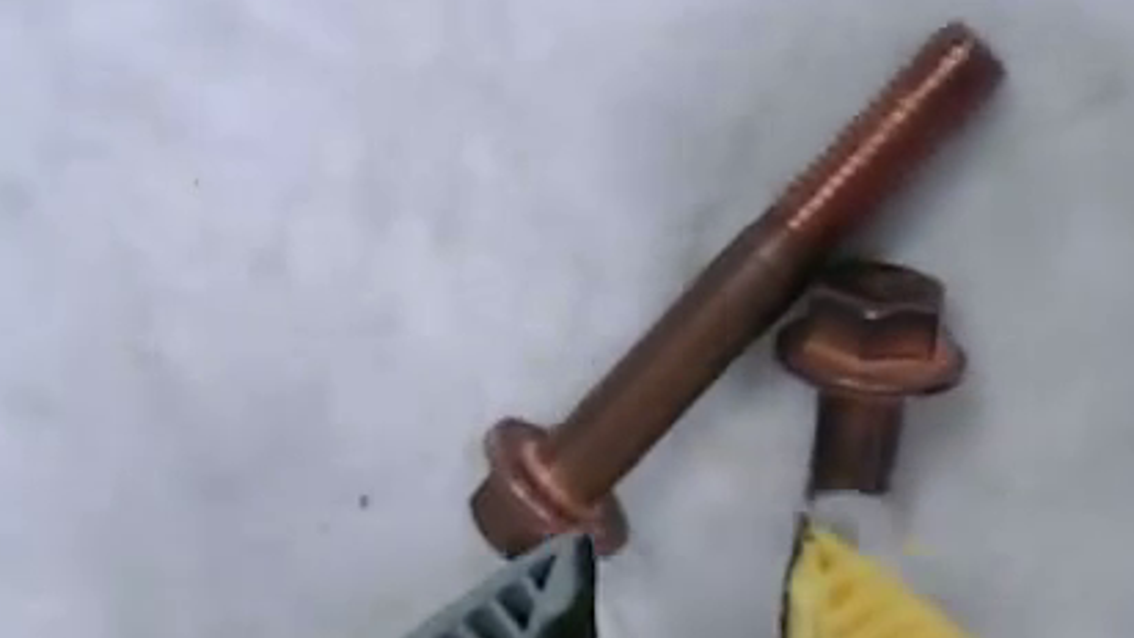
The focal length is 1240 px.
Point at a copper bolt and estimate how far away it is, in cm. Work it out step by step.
Position in the image: (551, 477)
Edges: (498, 545), (990, 54)
Apparent size = √((990 − 498)² + (545 − 54)²) = 695 px
Actual size ≈ 7.7 cm
Distance from the camera = focal length × actual size ÷ apparent size = 1240 × 7.7 ÷ 695 = 13.7 cm
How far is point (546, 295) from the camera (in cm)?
14.9
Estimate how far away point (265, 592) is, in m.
0.167
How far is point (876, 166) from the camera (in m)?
0.133
